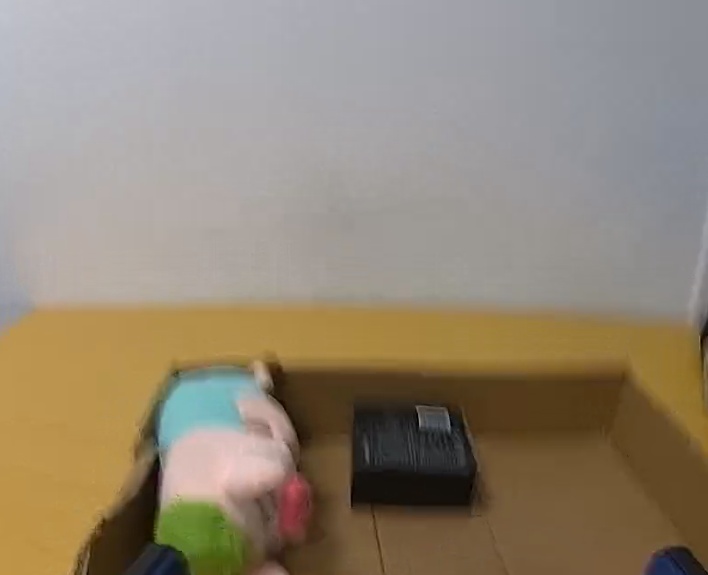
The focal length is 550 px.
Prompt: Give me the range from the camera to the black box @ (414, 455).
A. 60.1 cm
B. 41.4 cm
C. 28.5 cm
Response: B

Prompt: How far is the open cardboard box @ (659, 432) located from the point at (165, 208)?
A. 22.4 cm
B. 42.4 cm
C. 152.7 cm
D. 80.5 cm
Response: D

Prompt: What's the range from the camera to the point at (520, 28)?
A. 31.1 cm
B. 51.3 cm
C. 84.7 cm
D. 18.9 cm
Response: C

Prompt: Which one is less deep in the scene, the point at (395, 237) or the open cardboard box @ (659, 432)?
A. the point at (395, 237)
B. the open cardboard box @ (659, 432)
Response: B

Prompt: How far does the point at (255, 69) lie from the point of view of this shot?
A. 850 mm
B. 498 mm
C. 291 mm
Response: A

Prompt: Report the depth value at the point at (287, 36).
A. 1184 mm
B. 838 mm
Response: B

